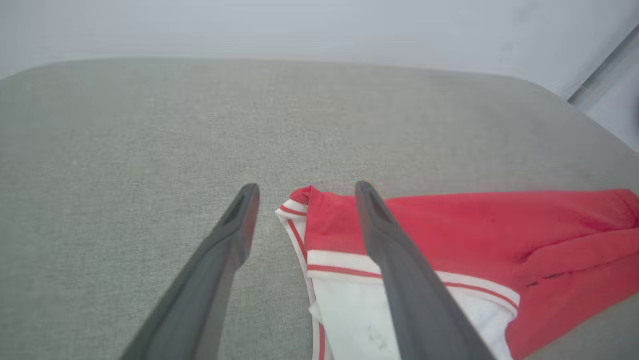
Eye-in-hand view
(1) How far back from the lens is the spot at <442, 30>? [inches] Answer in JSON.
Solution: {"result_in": 25.3}
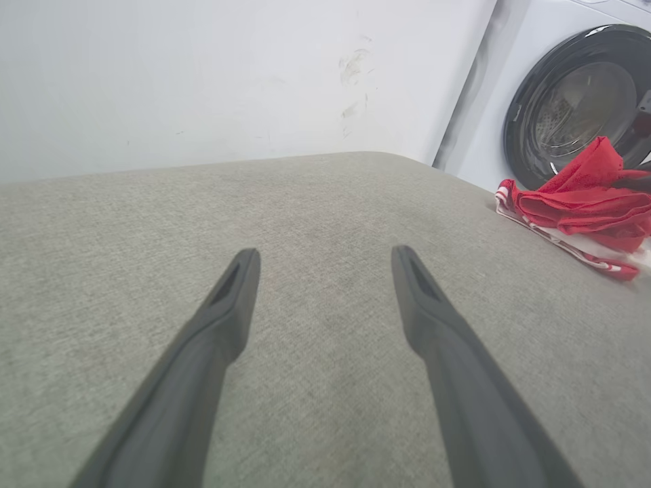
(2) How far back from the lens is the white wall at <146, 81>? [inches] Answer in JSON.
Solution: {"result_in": 17.3}
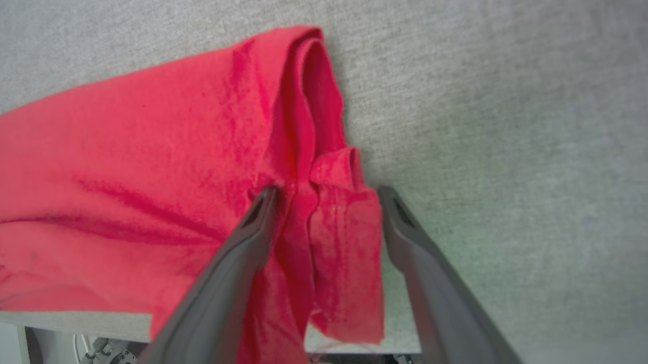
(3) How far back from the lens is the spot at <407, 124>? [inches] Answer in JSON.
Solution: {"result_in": 3.6}
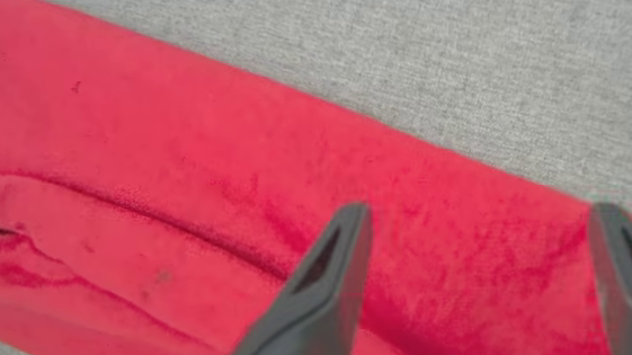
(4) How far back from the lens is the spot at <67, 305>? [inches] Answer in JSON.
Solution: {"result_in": 8.9}
